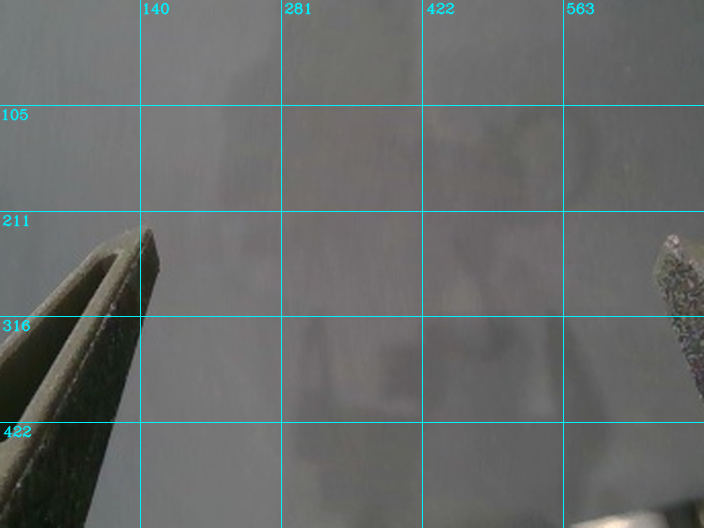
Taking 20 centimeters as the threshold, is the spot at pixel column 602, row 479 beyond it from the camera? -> Yes
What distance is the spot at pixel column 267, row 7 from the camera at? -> The camera is 30.2 centimeters from the spot at pixel column 267, row 7.
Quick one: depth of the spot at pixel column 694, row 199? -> 27.4 centimeters from the camera.
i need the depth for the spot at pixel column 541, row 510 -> Maybe 27.8 centimeters.
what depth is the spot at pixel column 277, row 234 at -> Roughly 29.8 centimeters from the viewpoint.
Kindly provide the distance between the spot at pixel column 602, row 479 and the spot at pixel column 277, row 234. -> About 17.4 centimeters, straight-line.
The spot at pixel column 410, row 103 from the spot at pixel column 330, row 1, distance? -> Roughly 5.9 centimeters.
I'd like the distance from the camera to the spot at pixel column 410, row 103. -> 29.2 centimeters from the camera.
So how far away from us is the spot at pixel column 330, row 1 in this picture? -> That's 29.9 centimeters.
